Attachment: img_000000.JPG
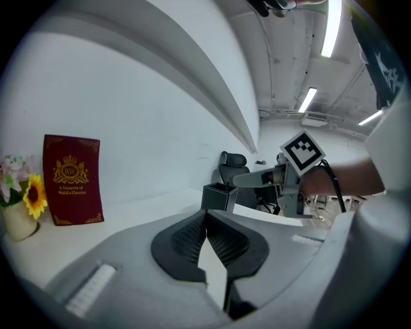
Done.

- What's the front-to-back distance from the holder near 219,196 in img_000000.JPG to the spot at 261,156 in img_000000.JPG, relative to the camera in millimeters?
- 3472 millimeters
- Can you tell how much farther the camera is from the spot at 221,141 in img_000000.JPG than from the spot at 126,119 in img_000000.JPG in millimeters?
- 685 millimeters
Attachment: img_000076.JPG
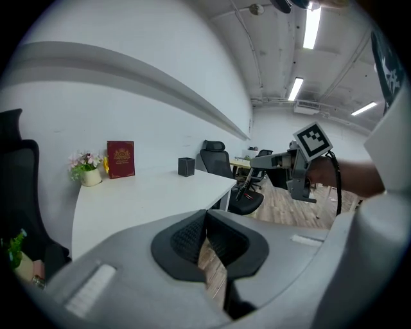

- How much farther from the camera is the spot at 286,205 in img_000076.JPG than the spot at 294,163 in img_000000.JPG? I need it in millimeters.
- 1426 millimeters
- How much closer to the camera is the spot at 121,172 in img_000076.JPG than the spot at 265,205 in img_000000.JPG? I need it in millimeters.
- 1379 millimeters
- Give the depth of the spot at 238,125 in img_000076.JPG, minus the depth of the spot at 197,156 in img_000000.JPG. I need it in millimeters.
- 1459 millimeters
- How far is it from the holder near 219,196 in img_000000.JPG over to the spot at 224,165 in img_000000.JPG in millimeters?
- 622 millimeters
